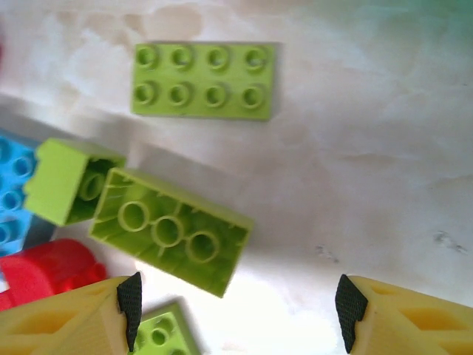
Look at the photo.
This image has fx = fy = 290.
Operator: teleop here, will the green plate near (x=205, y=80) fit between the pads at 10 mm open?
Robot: nope
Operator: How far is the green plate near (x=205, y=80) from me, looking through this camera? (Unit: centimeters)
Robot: 12.7
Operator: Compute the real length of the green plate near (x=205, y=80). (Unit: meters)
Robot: 0.066
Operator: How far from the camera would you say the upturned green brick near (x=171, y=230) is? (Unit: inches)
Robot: 4.9
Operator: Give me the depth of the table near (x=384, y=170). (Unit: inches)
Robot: 5.1
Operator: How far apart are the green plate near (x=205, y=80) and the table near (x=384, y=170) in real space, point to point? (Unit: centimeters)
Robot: 8.9
